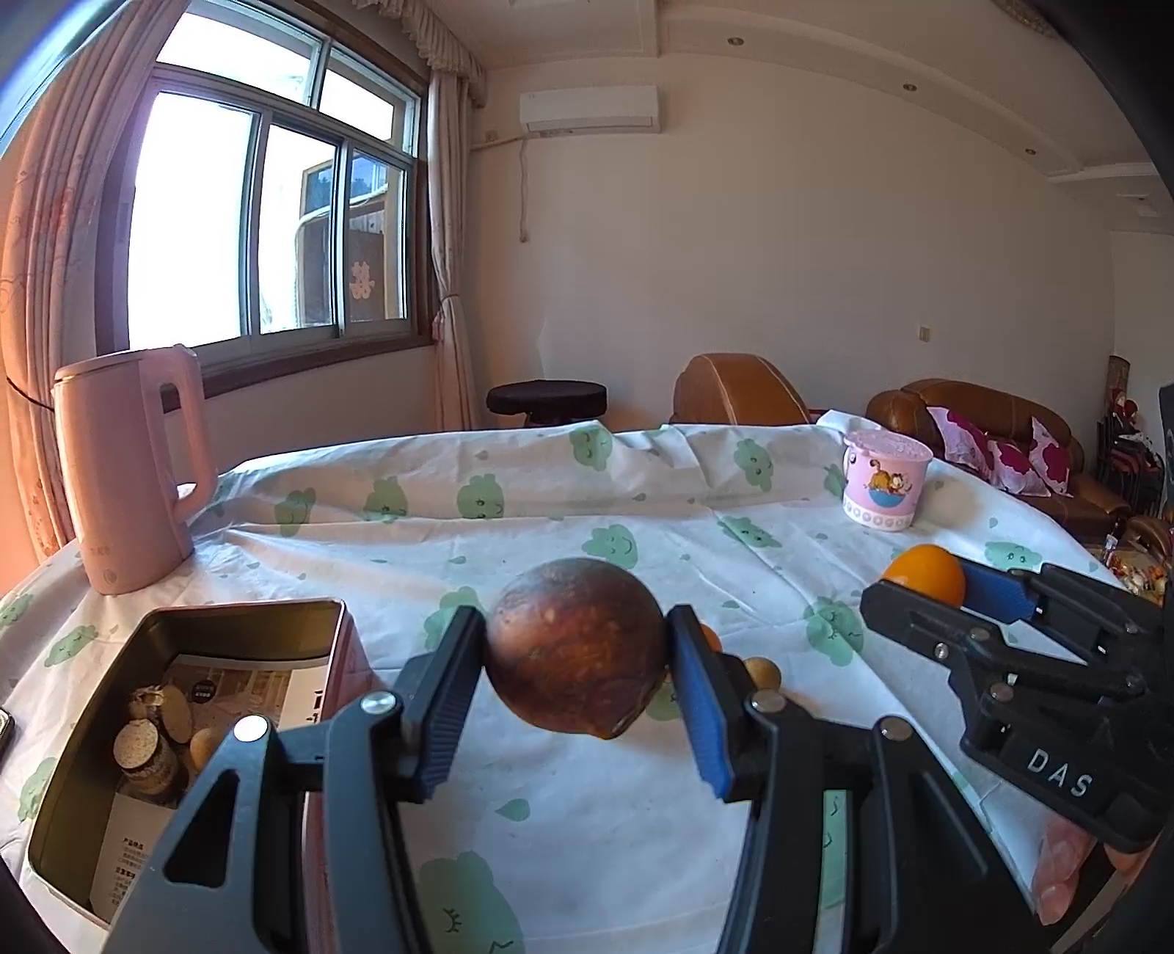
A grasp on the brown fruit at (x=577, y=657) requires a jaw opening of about 1.7 inches.
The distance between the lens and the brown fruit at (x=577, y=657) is 3.8 inches.
